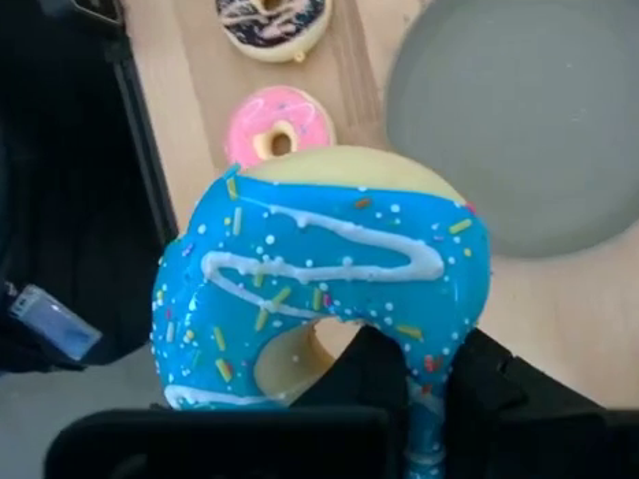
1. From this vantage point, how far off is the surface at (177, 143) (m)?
0.369
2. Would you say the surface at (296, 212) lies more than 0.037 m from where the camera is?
yes
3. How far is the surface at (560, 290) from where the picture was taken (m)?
0.301
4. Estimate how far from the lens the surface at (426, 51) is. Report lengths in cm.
29.9
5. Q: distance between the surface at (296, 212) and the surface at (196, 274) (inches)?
0.9
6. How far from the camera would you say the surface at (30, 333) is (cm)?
66.8
